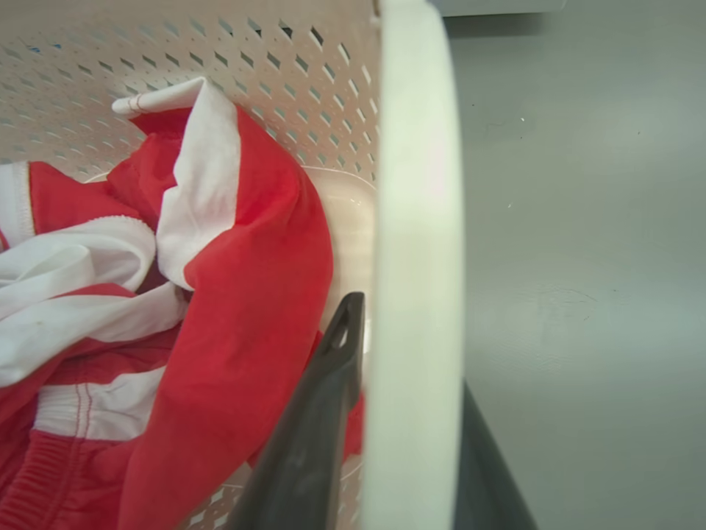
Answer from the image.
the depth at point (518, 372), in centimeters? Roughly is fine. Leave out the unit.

17

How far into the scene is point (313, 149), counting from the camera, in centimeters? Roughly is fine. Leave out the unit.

20

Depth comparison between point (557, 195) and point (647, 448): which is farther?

point (557, 195)

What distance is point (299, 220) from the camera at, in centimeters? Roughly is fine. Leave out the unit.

17

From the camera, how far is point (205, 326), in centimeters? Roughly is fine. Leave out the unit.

14

